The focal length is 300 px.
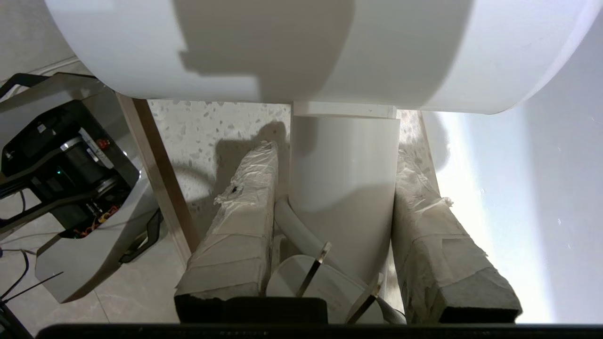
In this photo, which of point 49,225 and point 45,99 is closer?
point 45,99

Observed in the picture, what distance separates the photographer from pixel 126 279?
1139mm

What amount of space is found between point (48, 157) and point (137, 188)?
0.29 meters

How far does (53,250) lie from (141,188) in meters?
0.35

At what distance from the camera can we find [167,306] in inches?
45.41

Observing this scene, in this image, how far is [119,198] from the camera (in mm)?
879

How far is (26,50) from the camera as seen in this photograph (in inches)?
39.44

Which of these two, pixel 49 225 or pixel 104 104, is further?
pixel 49 225

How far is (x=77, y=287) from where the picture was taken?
89.2 cm

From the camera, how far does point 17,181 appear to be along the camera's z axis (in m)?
0.86

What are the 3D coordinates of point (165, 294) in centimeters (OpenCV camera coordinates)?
(-51.9, 46.7, 114.6)

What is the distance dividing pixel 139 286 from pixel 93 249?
1.142 feet

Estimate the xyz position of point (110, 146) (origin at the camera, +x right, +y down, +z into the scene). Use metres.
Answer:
(-0.504, -0.063, 0.798)

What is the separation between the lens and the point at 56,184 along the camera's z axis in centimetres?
87.9

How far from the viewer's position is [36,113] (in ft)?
2.60

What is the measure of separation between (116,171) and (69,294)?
1.348 ft

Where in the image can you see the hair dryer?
(301, 52)
